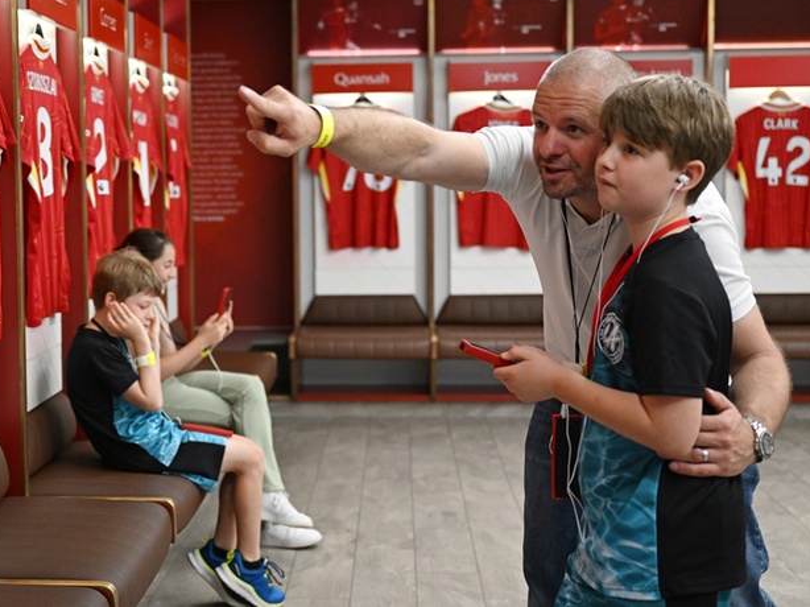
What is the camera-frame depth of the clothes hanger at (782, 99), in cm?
750.4
